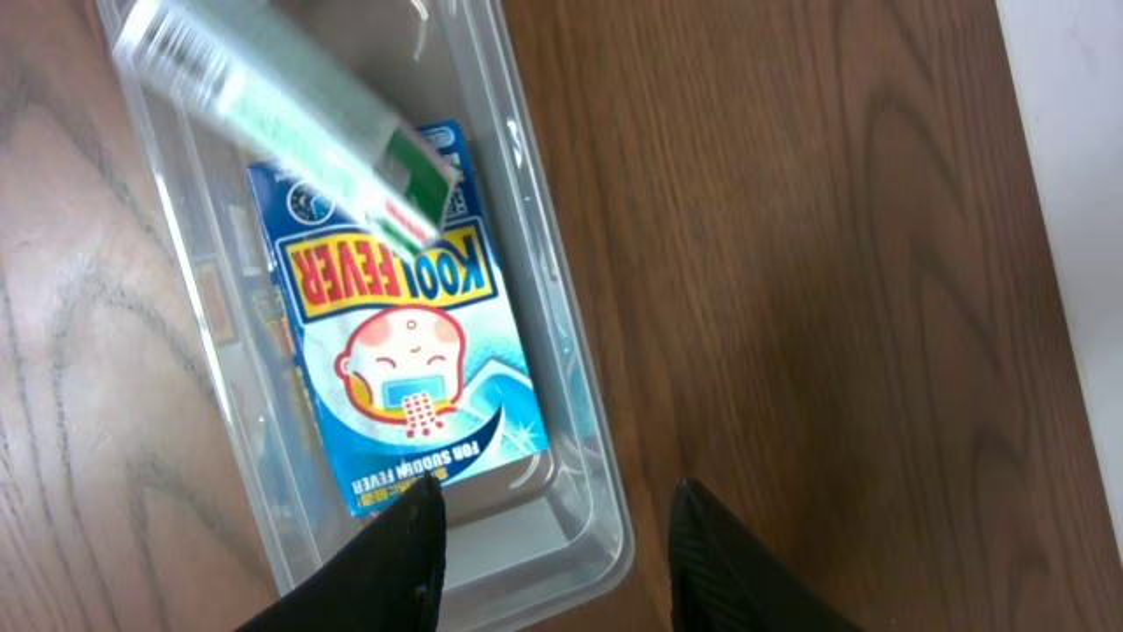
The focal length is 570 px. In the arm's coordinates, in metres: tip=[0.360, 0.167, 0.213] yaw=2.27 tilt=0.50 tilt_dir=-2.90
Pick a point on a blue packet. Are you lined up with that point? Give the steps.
Blue packet: pixel (411, 359)
Where the gripper would land: (466, 391)
Gap right in the image ≈ -0.026 m
Gap up in the image ≈ 0.015 m
Image right, in the arm's axes = (cos(yaw), sin(yaw)) = (cos(2.27), sin(2.27)) = (-0.644, 0.765)
Image up, in the arm's axes = (-sin(yaw), cos(yaw)) = (-0.765, -0.644)
Move = gap right × image right + gap up × image up = -0.026 × (-0.644, 0.765) + 0.015 × (-0.765, -0.644) = (0.005, -0.030) m
Goal = tip + move = (0.360, 0.167) + (0.005, -0.030) = (0.365, 0.137) m
Length of the move = √(0.005² + (-0.030)²) = 0.030 m
Lined up (within 0.02 m)? 0.030 ≥ 0.02, so no
